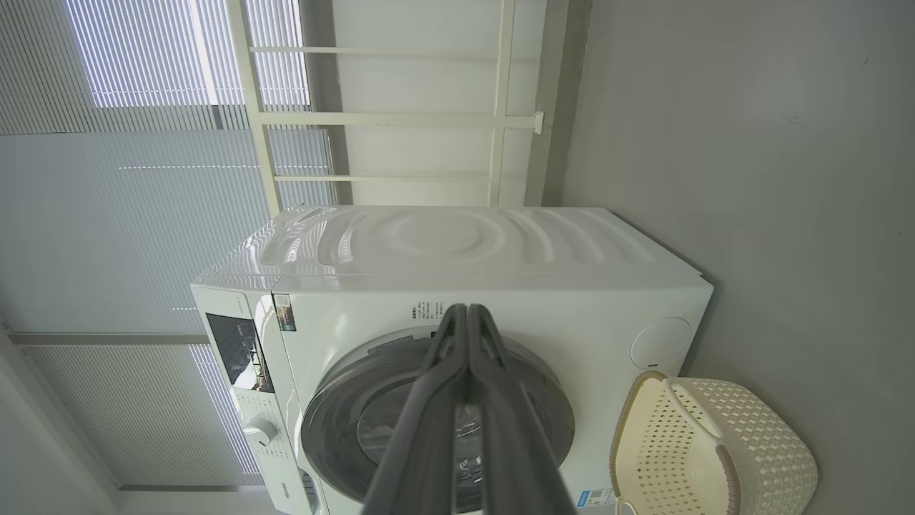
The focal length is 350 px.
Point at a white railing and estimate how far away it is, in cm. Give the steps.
Pixel: (261, 119)
Edge pixels: (246, 108), (507, 96)
Apparent size = sqrt((507 - 246)^2 + (108 - 96)^2) = 261 px
Real size ≈ 81.0 cm
Distance = focal length * real size / apparent size = 350 * 81.0 / 261 = 108.6 cm
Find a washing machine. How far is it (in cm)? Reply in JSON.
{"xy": [325, 299], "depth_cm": 49.7}
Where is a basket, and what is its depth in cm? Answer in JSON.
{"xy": [697, 467], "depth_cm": 58.6}
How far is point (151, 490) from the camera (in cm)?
201.6
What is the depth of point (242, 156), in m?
1.26
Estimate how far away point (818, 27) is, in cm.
38.3
